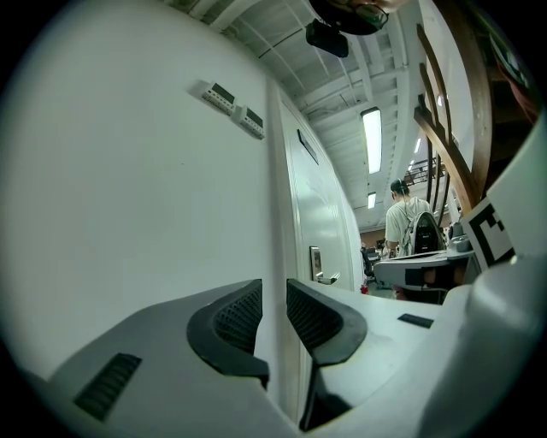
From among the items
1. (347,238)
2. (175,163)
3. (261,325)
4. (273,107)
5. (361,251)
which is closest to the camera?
(175,163)

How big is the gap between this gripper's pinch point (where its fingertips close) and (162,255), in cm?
14.1

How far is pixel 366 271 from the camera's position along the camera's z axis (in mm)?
3461

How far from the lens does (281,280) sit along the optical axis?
0.944 feet

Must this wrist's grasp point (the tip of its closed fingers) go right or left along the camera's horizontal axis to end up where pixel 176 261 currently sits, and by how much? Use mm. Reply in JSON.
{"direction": "left", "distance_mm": 129}

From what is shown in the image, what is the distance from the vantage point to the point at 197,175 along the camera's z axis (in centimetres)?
17.8

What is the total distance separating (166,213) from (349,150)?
2.461 meters

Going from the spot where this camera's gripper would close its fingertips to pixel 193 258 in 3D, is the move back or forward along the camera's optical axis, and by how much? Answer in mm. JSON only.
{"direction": "forward", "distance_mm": 41}

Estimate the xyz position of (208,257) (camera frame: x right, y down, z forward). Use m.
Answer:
(-0.094, 0.056, 0.167)

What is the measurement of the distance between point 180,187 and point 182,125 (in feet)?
0.387

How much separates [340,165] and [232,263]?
2676 millimetres

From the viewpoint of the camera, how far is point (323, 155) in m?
1.210

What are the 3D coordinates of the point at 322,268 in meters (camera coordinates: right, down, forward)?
(0.216, 0.221, 0.537)

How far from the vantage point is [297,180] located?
49.6 cm

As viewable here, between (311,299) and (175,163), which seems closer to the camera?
(311,299)

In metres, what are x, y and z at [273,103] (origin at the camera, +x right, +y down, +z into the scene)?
(-0.007, -0.540, 0.486)

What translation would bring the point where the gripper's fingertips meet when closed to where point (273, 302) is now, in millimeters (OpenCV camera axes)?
(-11, 127, 139)

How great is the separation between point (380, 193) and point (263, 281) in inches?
187.61

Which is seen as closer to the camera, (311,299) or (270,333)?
(311,299)

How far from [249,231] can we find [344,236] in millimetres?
1148

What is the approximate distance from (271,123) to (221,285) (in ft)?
1.763

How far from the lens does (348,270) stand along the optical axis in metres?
1.061

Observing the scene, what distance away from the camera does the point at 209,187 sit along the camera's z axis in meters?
0.192

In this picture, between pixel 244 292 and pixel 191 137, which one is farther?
pixel 191 137

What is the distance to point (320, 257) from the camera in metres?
0.540

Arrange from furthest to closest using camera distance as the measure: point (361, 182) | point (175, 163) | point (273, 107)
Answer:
point (361, 182) → point (273, 107) → point (175, 163)

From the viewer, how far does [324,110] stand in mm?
1180
